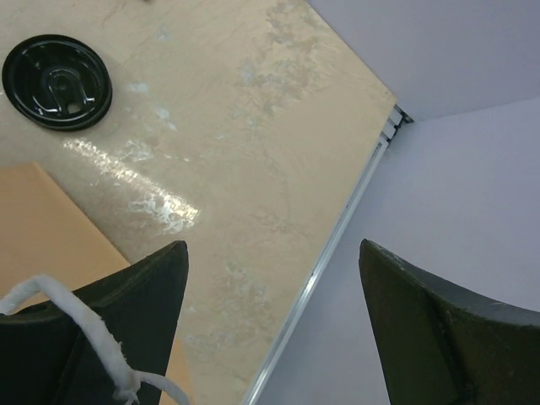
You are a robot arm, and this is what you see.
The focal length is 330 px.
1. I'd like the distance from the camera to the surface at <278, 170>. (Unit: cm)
46.4
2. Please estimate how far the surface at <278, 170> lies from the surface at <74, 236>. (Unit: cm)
26.0
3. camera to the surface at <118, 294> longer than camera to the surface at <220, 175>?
nope
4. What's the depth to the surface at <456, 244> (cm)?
40.1
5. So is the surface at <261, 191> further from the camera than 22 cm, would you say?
yep
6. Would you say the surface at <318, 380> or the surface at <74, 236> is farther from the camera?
surface at <318, 380>
